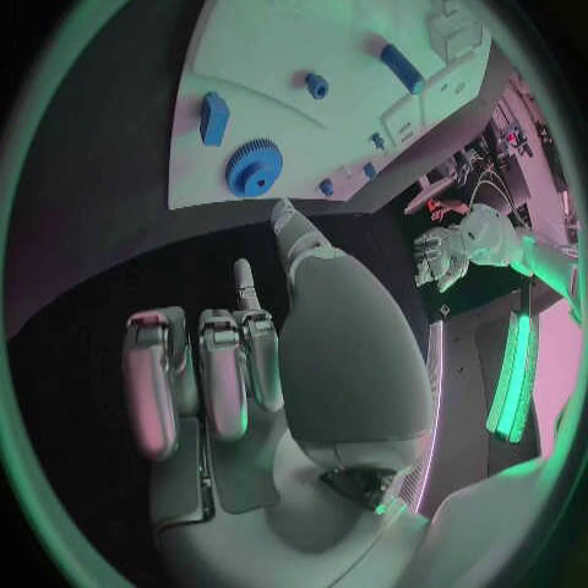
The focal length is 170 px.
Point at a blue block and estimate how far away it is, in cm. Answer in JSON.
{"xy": [213, 116], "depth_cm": 6.7}
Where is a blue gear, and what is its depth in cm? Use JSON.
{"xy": [254, 168], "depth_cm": 13.4}
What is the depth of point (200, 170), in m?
0.12
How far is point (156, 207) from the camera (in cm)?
12.7
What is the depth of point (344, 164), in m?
0.23
